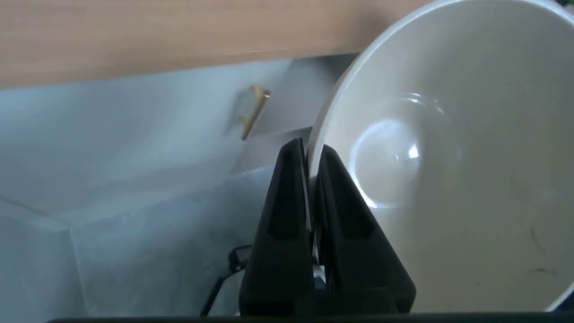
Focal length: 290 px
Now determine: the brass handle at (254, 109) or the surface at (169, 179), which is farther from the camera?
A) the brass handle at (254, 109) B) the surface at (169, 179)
B)
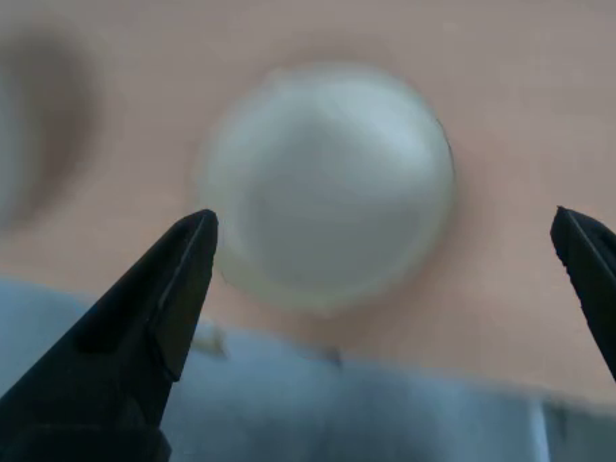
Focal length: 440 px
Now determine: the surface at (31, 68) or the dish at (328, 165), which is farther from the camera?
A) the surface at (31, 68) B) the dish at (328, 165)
A)
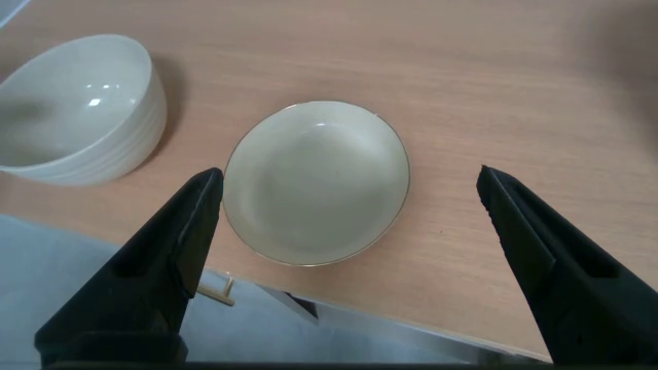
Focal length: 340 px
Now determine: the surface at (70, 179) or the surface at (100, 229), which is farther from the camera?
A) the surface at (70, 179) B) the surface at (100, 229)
B)
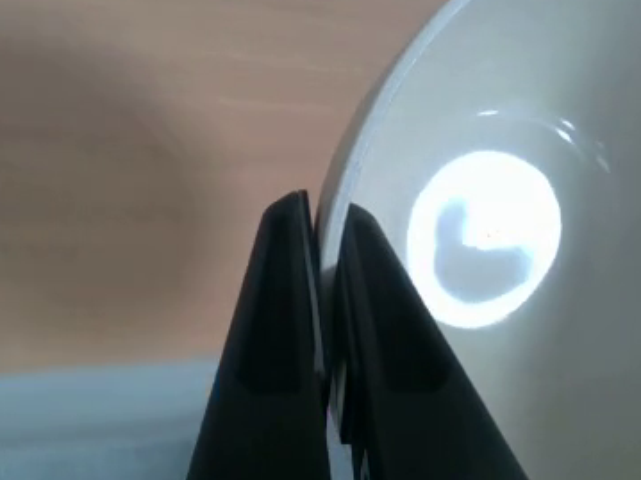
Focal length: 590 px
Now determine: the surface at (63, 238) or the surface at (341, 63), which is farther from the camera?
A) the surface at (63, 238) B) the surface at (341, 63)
B)
